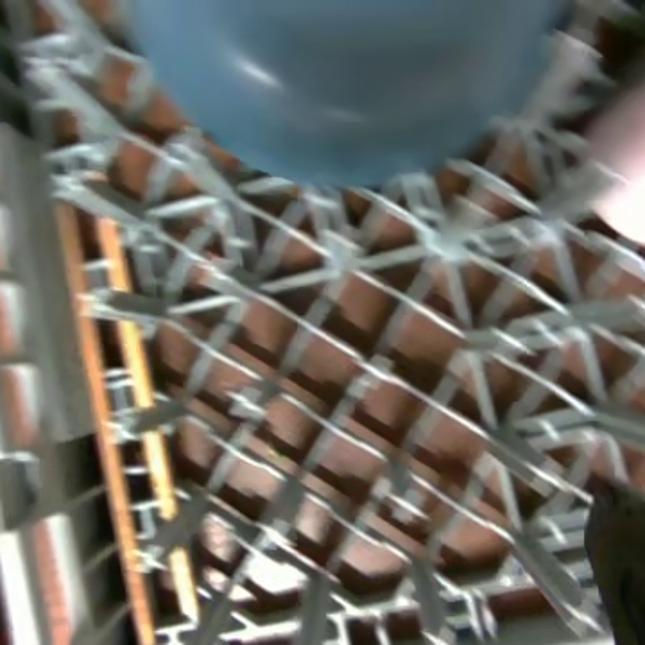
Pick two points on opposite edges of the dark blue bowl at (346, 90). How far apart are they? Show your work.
Actual span ≈ 15.9 cm
Edges: (169, 93), (529, 93)
Span in pixels = 529 − 169 = 360 px
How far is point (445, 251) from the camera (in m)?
0.295
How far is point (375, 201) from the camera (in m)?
0.304
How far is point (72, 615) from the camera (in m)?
0.264
